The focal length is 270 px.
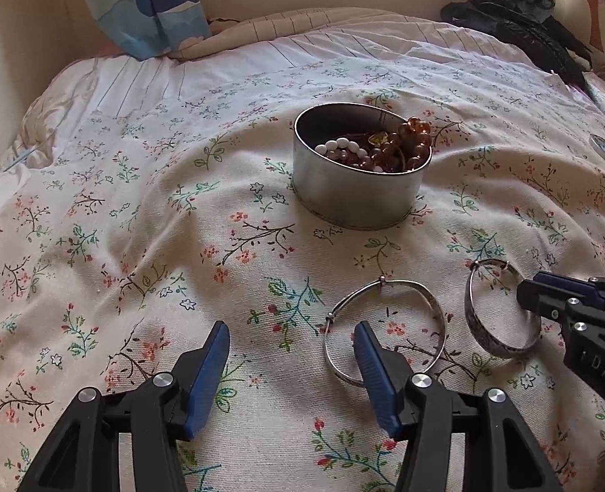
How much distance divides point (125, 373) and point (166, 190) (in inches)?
6.06

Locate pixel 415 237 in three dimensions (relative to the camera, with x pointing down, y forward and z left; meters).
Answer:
(-0.006, 0.170, -0.075)

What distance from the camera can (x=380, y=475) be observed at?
8.1cm

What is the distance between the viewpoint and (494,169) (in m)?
0.19

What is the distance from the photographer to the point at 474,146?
20.4cm

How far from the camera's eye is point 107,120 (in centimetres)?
40.0

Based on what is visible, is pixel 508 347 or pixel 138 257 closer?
pixel 508 347

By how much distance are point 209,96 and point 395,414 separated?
0.46 metres

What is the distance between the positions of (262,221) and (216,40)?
777 millimetres

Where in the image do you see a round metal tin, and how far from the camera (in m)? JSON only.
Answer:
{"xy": [358, 196], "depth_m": 0.161}

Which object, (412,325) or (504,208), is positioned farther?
(504,208)

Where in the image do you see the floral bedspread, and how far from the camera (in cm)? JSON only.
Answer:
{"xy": [158, 245], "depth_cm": 17.8}

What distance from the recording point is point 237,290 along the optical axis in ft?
0.48

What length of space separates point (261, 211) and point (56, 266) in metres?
0.19

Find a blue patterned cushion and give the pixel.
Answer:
(150, 10)

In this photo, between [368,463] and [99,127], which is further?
[99,127]

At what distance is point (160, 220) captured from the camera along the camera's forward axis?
19.8 centimetres

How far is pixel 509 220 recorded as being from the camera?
0.16m

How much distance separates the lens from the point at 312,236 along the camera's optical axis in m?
0.17

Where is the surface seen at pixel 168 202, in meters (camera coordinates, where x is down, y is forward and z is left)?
(-0.037, 0.204, 0.110)

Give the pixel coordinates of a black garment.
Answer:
(525, 28)
